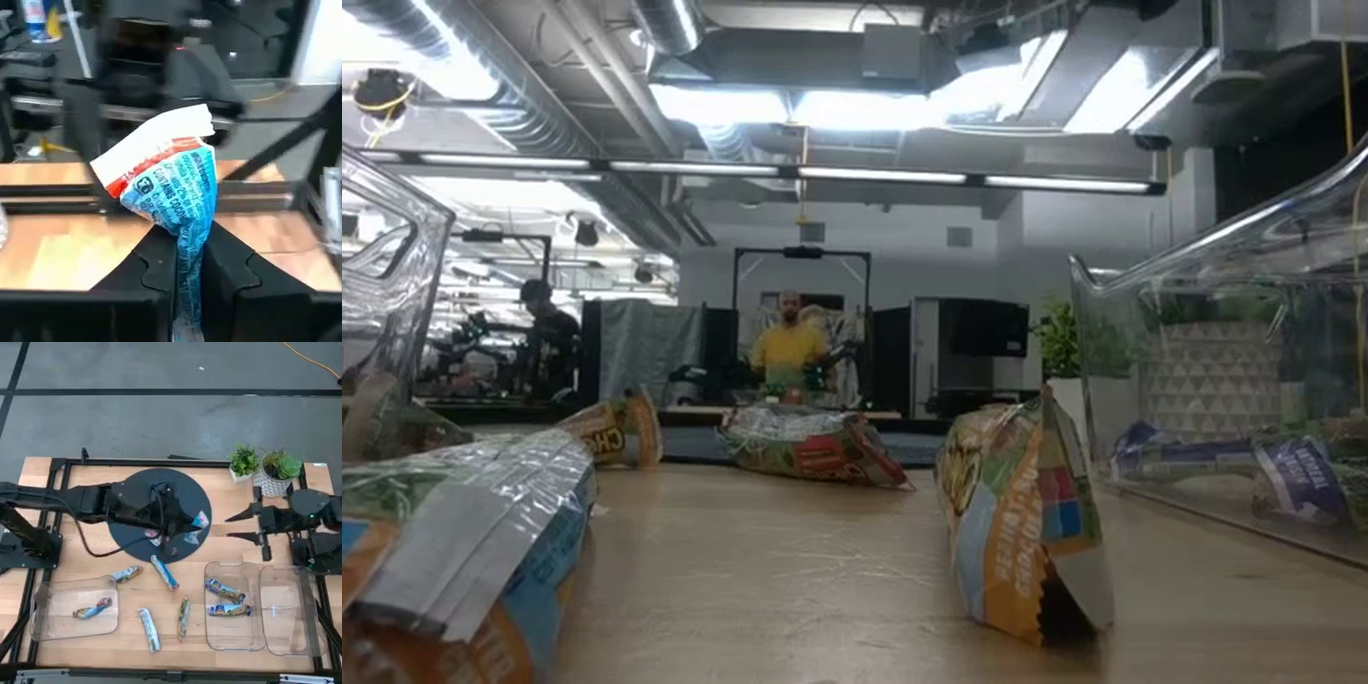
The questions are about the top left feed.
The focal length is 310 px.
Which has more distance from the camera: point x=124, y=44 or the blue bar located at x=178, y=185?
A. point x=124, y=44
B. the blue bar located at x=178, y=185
A
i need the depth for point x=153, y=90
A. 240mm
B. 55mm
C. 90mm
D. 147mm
A
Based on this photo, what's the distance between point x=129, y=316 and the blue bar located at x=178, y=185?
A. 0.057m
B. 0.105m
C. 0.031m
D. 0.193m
A
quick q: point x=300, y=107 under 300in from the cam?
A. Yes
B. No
A
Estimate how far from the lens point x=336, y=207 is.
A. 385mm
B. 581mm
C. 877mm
B
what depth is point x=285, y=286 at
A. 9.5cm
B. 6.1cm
B
